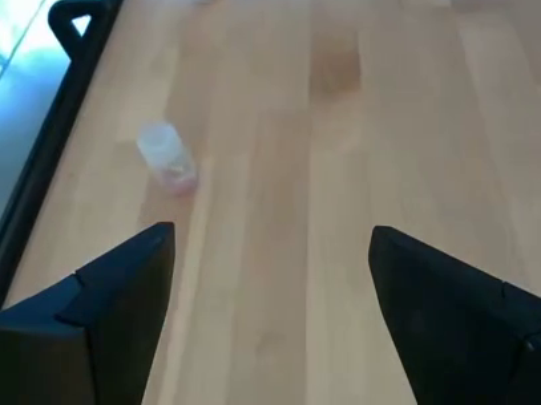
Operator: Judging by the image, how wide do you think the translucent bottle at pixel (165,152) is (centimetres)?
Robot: 3.1cm
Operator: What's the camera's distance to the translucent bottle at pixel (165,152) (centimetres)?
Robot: 32.9cm
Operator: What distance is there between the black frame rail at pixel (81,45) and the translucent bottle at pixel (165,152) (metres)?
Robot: 0.249m
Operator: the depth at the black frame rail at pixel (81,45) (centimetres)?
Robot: 50.0cm
